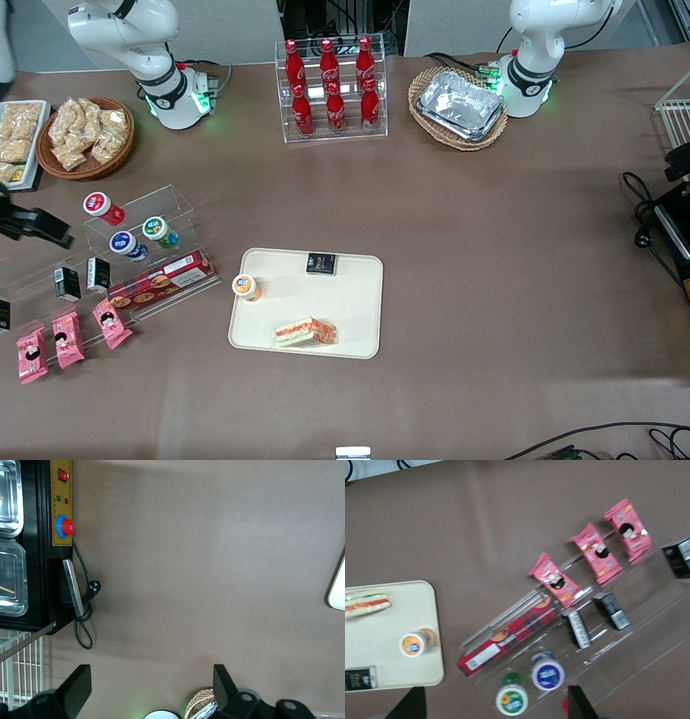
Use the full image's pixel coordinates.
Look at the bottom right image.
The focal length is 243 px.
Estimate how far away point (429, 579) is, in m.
0.60
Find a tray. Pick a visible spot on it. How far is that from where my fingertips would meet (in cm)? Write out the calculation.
Where the fingertips would meet: pixel (498, 688), depth ≈ 15.5 cm
Tray: pixel (386, 642), depth ≈ 60.8 cm
Forward = object depth − fingertip depth = 60.8 − 15.5 = 45.3 cm
Right of the fingertips ≈ -31.4 cm
Down from the fingertips ≈ 4.2 cm
Straight-line distance = √(forward² + right² + down²) = √(45.3² + (-31.4)² + 4.2²) = 55.3 cm
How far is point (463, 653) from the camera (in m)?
0.61
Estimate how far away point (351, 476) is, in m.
0.59
